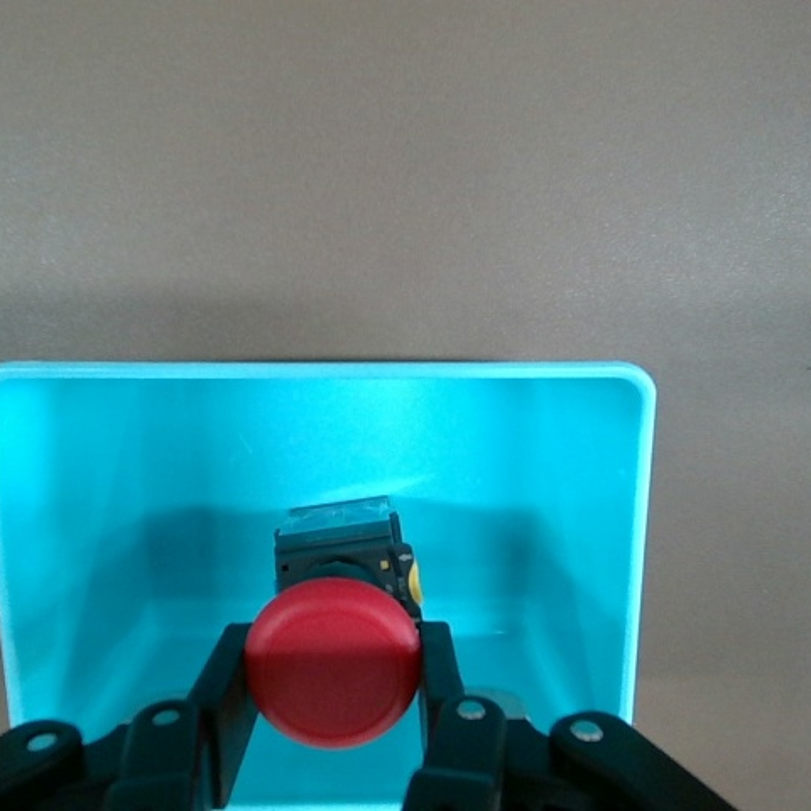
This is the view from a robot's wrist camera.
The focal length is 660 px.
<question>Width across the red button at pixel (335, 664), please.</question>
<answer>Width-wise, the red button at pixel (335, 664) comes in at 3.8 centimetres.</answer>
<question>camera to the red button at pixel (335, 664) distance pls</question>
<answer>Looking through the camera, the red button at pixel (335, 664) is about 13.8 centimetres away.</answer>
